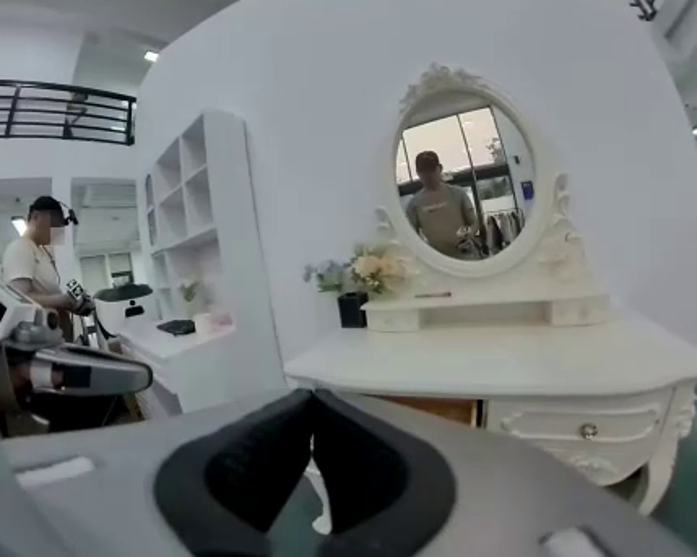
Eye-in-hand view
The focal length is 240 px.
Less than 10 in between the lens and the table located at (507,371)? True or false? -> False.
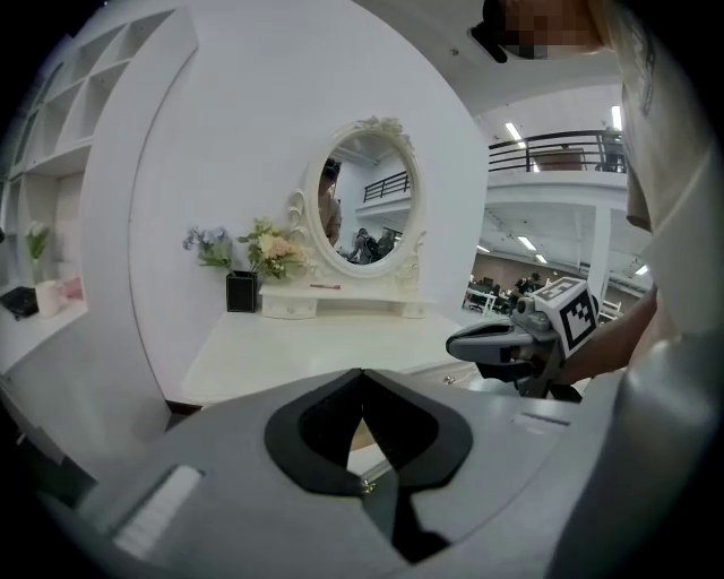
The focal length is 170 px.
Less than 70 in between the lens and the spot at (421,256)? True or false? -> True.
